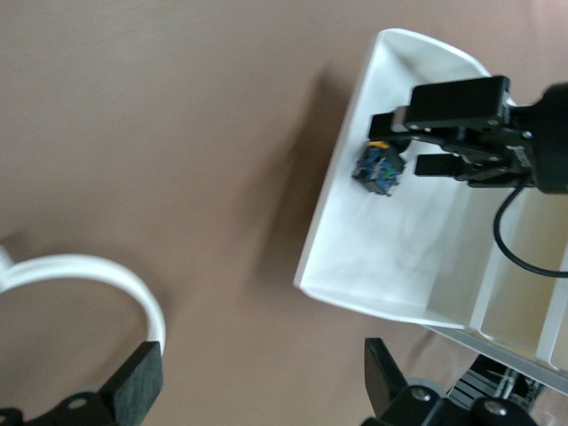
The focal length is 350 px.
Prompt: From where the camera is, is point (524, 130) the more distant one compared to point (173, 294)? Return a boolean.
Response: false

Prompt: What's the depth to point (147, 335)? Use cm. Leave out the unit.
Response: 32.0

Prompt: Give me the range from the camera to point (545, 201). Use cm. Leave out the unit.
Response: 36.2

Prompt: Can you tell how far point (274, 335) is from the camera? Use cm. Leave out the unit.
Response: 41.9

